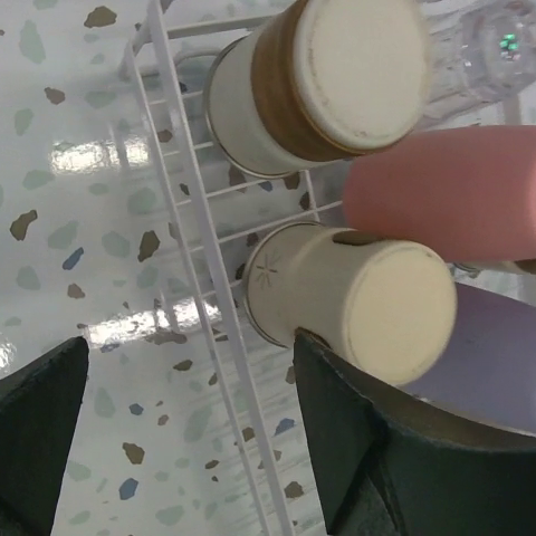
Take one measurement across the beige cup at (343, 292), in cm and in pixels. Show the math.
Actual size ≈ 10.7 cm
Edges: (249, 259), (452, 330)
Apparent size = √((452 - 249)² + (330 - 259)²) = 215 px
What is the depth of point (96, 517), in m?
0.287
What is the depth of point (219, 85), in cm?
21.3
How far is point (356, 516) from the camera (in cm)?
8.8
